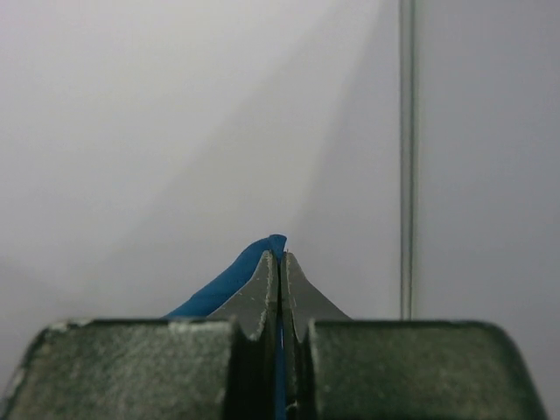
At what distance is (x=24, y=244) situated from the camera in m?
0.744

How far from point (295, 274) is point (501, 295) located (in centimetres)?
52.2

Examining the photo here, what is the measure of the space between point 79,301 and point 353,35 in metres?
0.844

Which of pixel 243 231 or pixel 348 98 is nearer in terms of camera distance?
pixel 348 98

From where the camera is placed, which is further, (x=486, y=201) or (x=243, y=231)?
(x=243, y=231)

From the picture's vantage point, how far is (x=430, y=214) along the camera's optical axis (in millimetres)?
704

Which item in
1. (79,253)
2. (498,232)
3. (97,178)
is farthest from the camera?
(79,253)

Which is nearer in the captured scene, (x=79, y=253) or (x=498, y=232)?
(x=498, y=232)

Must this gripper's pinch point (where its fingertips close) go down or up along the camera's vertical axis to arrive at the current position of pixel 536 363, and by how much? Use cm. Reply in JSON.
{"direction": "down", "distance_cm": 18.5}

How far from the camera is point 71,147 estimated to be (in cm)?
66.9

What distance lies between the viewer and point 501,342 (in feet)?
0.108

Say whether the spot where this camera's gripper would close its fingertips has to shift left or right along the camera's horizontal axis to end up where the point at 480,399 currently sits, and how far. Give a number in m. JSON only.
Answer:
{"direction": "right", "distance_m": 0.019}

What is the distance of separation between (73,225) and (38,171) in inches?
5.08

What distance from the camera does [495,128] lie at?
482 millimetres

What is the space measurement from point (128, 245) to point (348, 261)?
0.511m

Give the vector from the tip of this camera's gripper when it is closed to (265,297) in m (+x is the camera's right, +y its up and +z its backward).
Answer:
(-0.003, -0.003, 0.055)

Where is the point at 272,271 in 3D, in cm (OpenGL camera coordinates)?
(-0.4, -2.0, -11.7)

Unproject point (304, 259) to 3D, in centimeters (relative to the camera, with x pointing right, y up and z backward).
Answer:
(5.1, -10.8, -81.6)

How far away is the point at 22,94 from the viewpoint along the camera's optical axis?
626mm

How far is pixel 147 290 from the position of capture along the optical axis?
0.817 meters

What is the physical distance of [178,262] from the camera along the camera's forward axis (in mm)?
793

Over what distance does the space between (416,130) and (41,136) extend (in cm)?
74.3

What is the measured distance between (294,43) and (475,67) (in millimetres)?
309

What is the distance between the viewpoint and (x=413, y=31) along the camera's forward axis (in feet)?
2.024

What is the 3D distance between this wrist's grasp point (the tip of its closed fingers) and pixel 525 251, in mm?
450

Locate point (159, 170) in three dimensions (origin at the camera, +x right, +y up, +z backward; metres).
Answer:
(-0.254, 0.090, -0.702)

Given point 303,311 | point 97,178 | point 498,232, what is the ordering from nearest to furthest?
1. point 303,311
2. point 498,232
3. point 97,178
